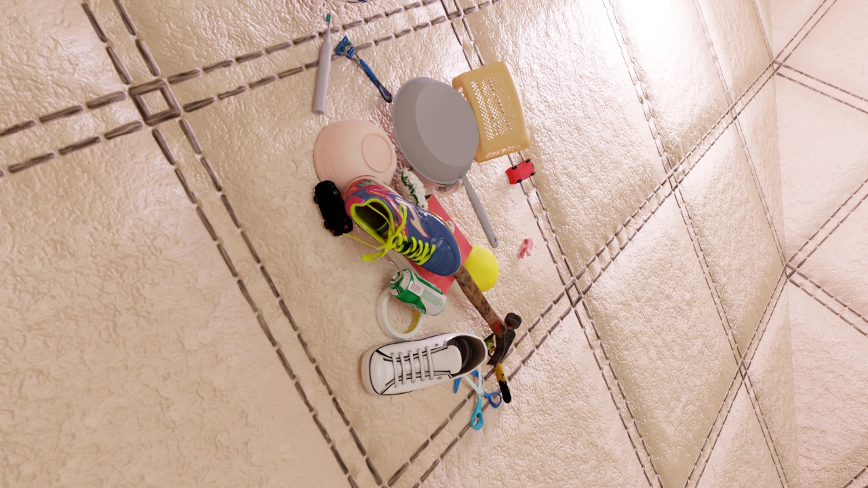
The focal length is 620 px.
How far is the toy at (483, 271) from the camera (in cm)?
122.9
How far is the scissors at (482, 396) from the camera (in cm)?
119.6
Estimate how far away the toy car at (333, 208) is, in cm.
100.8
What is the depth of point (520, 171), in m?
1.373
